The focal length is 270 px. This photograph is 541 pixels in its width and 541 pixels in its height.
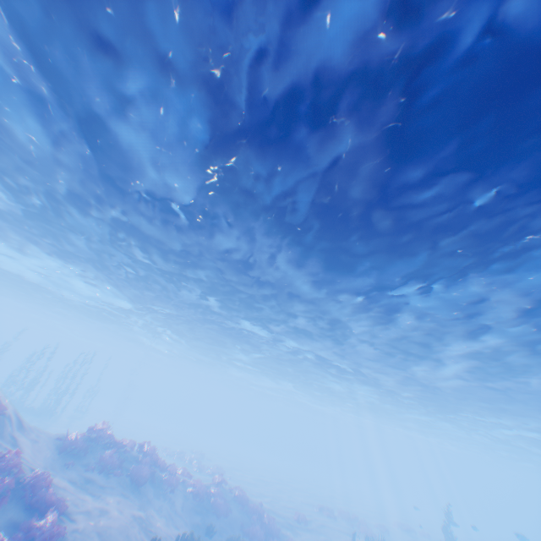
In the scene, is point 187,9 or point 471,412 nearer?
point 187,9

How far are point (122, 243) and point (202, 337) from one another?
1907 cm

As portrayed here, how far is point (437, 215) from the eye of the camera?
8.35 meters

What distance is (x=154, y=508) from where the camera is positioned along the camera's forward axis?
15.0 meters

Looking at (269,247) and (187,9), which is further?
(269,247)

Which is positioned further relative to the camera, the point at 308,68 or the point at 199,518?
the point at 199,518

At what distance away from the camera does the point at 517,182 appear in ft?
22.4

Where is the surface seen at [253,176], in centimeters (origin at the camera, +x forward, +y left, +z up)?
(899, 58, 313)

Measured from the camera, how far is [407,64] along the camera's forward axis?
5438mm

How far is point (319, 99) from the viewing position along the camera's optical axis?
21.1 ft

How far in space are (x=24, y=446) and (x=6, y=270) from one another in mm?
26947

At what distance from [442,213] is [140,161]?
406 inches

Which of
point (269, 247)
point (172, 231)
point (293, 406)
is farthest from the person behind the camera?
point (293, 406)

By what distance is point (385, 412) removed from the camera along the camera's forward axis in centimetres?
4297

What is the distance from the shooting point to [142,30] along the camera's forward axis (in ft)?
20.4

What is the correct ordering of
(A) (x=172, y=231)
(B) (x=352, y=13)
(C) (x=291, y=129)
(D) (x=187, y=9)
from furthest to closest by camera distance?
(A) (x=172, y=231) > (C) (x=291, y=129) > (D) (x=187, y=9) > (B) (x=352, y=13)

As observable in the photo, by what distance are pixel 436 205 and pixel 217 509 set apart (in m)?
22.5

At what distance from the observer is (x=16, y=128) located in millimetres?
10133

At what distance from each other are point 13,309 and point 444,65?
279ft

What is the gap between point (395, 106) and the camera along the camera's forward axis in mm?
6117

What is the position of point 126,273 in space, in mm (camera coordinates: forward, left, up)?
(20438, 10889, -224)

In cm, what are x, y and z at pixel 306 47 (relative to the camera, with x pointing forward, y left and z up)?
(564, -75, 465)

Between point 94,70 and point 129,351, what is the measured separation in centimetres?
7562
